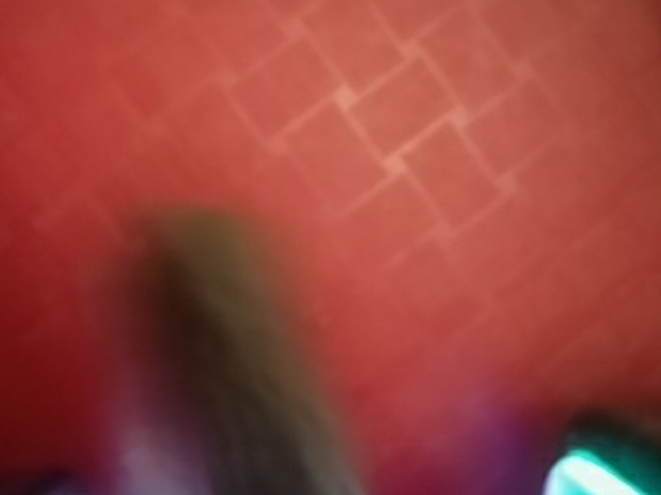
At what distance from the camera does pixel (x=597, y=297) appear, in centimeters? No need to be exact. 8
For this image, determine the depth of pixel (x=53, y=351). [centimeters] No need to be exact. 7
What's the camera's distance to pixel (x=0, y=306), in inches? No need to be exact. 3
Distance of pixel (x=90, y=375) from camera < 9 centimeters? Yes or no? yes
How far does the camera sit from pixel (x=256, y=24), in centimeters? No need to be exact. 7
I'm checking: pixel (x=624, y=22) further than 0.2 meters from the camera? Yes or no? no
